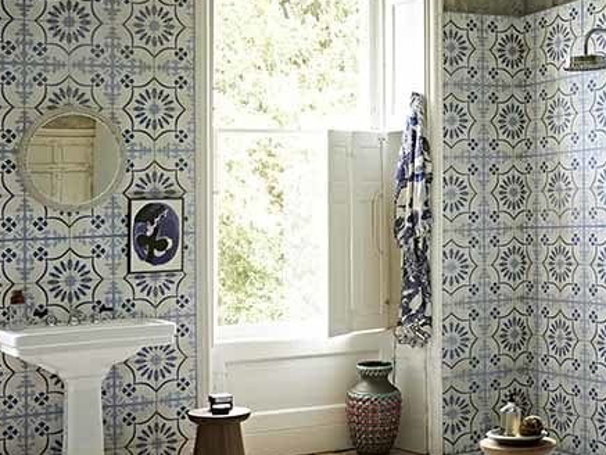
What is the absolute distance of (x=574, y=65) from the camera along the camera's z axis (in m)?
5.50

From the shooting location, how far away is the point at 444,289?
648 centimetres

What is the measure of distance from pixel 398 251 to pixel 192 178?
1.48 m

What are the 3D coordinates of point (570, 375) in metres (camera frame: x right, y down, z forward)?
(1.52, 0.84, 6.39)

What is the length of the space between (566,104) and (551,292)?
109cm

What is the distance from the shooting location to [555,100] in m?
6.49

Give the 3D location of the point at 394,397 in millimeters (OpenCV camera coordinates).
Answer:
(526, 977, 6490)

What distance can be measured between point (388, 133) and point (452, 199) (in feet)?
1.89

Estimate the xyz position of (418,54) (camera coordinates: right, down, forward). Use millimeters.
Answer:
(672, -1008, 6598)

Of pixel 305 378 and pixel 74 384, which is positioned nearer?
pixel 74 384

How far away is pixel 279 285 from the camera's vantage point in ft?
21.7

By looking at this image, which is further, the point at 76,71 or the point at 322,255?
the point at 322,255

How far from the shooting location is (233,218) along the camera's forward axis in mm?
6476

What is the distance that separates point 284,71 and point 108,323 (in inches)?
76.4

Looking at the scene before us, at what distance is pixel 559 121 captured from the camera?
6.45 meters

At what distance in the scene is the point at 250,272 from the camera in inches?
257

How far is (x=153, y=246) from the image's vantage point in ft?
19.0

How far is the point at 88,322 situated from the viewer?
561cm

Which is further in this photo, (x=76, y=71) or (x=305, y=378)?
(x=305, y=378)

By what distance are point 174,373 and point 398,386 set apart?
62.0 inches

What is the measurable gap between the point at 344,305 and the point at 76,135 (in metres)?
1.88
